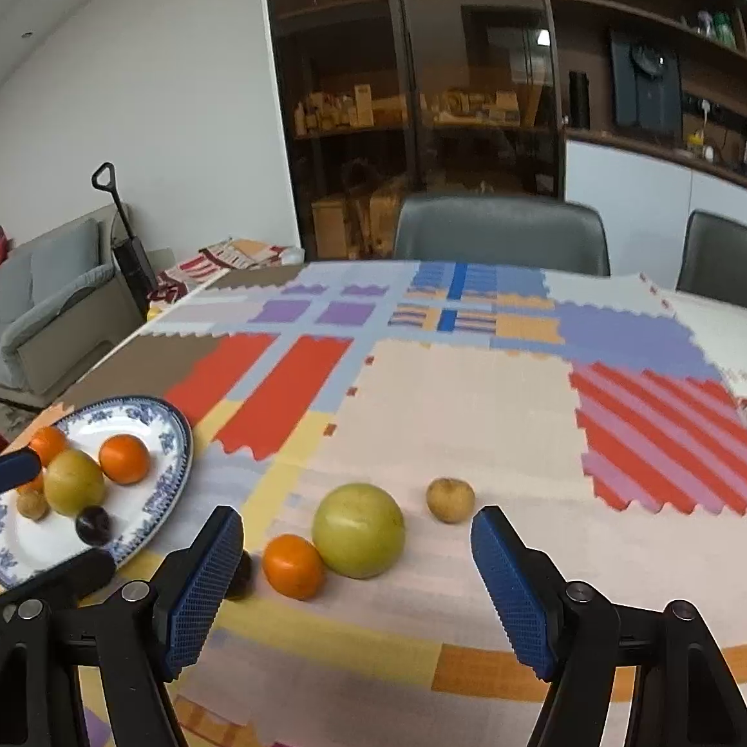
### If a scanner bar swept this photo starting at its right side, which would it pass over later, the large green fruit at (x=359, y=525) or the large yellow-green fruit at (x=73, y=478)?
the large yellow-green fruit

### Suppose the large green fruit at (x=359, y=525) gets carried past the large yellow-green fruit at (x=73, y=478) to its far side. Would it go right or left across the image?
left

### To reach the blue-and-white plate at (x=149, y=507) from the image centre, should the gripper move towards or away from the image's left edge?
towards

